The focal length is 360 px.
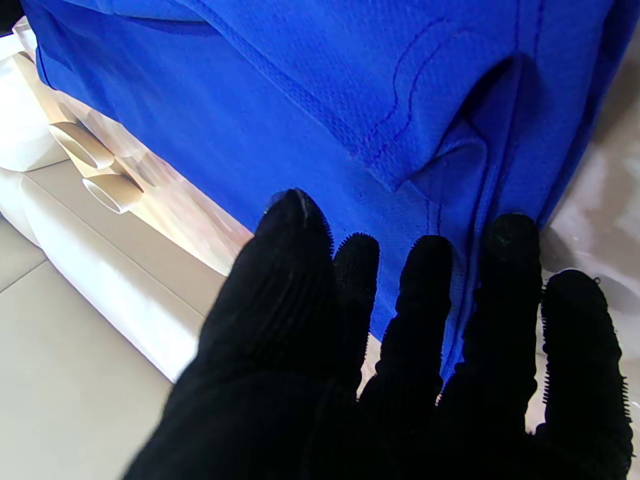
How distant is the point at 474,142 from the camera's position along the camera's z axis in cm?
10.2

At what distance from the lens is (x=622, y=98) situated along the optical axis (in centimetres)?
7.6

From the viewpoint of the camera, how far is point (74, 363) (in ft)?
1.621

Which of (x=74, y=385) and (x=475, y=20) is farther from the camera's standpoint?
(x=74, y=385)

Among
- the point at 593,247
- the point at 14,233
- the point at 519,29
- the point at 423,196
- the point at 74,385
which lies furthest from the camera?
the point at 14,233

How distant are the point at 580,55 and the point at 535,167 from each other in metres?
0.031

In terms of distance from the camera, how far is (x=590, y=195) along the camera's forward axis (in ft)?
0.307

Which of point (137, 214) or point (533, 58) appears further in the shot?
point (137, 214)

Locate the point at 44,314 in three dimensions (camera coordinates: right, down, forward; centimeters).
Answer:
(-37.4, 10.2, 53.8)

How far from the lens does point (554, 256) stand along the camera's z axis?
11.3cm

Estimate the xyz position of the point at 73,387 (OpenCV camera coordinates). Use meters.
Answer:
(-0.298, 0.180, 0.473)

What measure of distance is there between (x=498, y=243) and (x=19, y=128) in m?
0.935

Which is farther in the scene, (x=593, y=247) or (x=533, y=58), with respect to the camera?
(x=593, y=247)

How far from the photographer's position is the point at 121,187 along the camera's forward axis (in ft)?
2.262

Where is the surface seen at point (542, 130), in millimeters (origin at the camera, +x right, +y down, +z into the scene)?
(58, -29, 90)

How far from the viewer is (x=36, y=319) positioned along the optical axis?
0.533 metres

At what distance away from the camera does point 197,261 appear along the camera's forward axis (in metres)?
0.610

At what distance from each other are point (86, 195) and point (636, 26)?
76.6 cm

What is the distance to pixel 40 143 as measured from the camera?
29.27 inches

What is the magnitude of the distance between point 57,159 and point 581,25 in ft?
2.831

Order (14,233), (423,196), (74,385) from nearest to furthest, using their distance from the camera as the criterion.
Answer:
1. (423,196)
2. (74,385)
3. (14,233)

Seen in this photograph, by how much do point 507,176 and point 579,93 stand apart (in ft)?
0.101

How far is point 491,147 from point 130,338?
0.548 m
